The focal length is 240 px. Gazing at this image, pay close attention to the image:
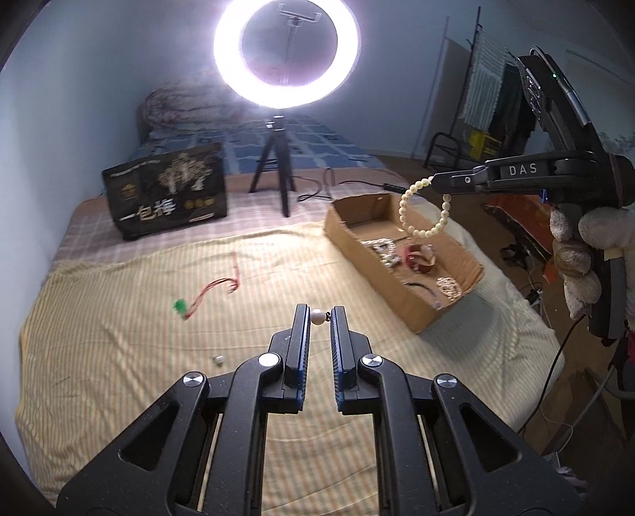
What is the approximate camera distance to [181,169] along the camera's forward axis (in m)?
0.364

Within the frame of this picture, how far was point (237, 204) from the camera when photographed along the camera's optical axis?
50.0 centimetres

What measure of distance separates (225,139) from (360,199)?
28.77 inches

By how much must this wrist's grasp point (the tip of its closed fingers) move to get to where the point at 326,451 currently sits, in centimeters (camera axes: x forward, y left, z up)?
(5.7, -0.9, -17.1)

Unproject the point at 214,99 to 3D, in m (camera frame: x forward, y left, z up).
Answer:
(0.899, 0.478, 0.696)

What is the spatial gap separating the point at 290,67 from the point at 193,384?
46.6cm

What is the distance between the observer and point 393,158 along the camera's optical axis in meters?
2.042

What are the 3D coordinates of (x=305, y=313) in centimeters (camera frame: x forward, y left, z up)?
(11.1, 0.6, -2.9)

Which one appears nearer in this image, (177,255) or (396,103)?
(177,255)

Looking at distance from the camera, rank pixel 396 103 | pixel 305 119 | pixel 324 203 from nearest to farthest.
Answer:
pixel 324 203 → pixel 305 119 → pixel 396 103

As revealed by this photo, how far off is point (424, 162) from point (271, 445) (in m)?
2.444

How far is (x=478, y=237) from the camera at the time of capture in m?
1.199

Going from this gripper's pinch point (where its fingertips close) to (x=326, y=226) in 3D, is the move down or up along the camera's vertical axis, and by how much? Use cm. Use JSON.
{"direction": "up", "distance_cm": 7.8}

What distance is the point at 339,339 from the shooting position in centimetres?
9.0

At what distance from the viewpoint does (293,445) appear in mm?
189

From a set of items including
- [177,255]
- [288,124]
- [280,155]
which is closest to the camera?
[177,255]

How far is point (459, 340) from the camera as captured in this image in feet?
0.998

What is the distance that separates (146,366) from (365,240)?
407mm

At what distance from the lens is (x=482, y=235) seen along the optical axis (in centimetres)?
123.0

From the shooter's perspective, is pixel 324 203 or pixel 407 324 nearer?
pixel 407 324

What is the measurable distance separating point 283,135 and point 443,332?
1.475 ft

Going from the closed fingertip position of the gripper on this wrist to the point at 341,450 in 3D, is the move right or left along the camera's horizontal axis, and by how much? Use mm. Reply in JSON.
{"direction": "right", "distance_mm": 25}

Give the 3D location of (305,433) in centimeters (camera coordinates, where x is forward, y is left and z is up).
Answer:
(20.1, 1.3, -19.0)

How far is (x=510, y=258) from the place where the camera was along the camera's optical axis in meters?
1.052

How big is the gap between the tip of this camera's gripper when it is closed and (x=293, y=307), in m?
0.199

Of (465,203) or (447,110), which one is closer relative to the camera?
(465,203)

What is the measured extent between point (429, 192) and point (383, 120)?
30.81 inches
